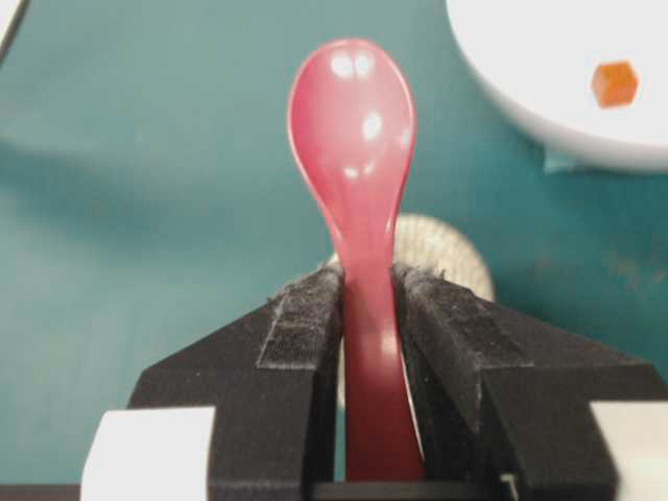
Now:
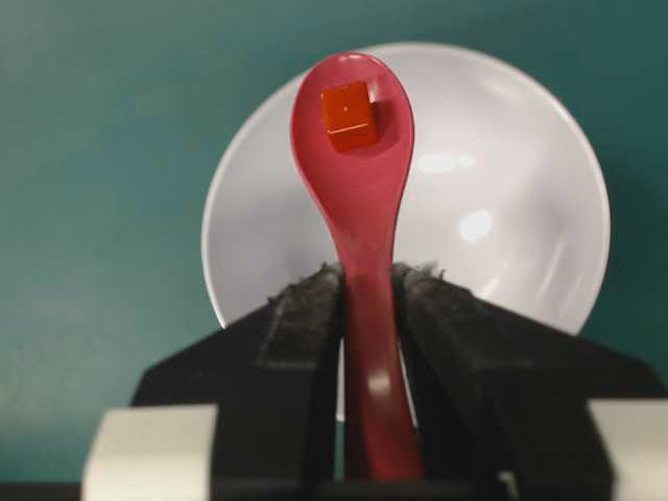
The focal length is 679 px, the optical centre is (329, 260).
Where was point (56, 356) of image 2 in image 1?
[234, 125]
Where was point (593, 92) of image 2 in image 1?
out of view
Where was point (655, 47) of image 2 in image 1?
out of view
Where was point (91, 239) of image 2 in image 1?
[289, 39]
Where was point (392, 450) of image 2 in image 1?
moved
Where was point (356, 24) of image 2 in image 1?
out of view
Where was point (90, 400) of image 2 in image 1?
[261, 164]
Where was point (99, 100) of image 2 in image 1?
out of view
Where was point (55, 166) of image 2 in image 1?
out of view
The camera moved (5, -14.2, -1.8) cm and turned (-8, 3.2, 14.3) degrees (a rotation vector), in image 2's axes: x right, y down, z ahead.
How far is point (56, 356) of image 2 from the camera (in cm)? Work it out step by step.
Match in image 1: (234, 125)
Lens distortion: small
Without the rotation = (234, 125) rotated by (8, -3.2, -14.3) degrees = (147, 56)
Shift in y = 56 - 356 = -300 px
Pixels from centre = 56 - 260 = -204 px
Depth = (focal length * move down - pixels from centre * move ahead) / shift = (679 * (-14.2) - (-204) * (-1.8)) / (-300) = (-9641.8 - 367.2) / (-300) = -10009 / (-300) = 33.4 cm
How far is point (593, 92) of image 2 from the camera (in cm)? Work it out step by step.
Match in image 1: out of view, so can't triangulate
Estimated depth: about 32.6 cm
